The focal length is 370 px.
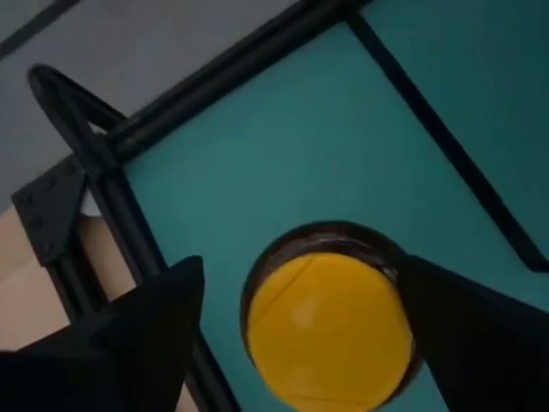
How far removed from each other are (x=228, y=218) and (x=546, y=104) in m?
0.212

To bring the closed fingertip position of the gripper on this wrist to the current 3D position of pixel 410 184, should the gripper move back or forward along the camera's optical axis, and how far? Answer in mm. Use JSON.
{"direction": "forward", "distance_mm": 126}

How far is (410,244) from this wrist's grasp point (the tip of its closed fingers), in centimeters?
14.4

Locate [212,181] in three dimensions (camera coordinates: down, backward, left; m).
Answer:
(-0.017, -0.261, 0.044)

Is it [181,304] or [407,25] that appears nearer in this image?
[181,304]

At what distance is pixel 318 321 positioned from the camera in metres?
0.108

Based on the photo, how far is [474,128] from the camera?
0.233m

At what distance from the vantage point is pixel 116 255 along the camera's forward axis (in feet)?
0.869

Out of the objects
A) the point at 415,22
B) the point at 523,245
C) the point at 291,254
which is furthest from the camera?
the point at 415,22

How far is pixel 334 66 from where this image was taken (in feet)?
0.838

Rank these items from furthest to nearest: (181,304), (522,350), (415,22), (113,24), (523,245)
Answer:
(113,24) > (415,22) > (523,245) > (181,304) > (522,350)

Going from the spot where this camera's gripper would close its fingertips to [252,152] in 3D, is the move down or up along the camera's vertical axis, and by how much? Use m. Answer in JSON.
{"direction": "up", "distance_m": 0.057}

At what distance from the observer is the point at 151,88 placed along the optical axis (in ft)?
4.155

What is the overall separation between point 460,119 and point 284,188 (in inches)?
4.72

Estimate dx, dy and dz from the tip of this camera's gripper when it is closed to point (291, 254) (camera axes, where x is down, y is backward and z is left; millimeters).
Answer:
(-5, -6, 3)

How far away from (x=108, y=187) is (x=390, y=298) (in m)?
0.226

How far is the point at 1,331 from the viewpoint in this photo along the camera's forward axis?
0.953 ft

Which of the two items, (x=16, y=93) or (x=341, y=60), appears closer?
(x=341, y=60)

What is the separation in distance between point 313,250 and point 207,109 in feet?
0.615

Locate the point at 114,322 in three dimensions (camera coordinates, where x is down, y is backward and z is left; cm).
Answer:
(2.1, -6.6, 2.9)

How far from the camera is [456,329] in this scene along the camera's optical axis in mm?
79

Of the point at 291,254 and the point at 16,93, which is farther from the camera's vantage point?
the point at 16,93

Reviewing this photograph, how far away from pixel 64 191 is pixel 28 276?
8.4cm

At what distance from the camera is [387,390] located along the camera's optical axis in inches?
4.07

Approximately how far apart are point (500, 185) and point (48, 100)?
303mm

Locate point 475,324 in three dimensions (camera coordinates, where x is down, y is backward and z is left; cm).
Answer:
(2.3, -7.3, -3.9)

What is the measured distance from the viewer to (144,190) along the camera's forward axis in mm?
271
